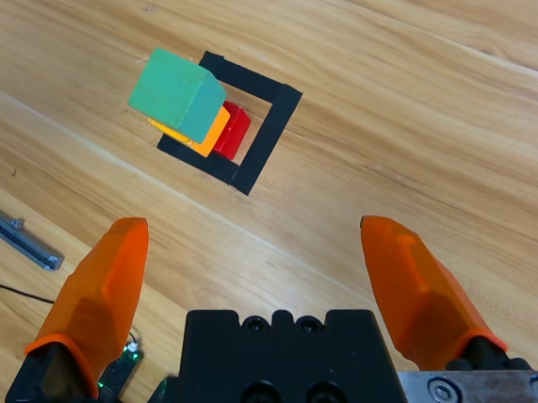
Quick one: the teal-green cube seen at (178, 93) wider than 80 millimeters? Reply YES or NO. NO.
What camera-frame translation would place the red cube seen at (226, 147) exactly where the teal-green cube seen at (178, 93) is (left/right, up/down, forward/back)? [millimetres] Left 26 millimeters, up 18 millimeters, back 86 millimeters.
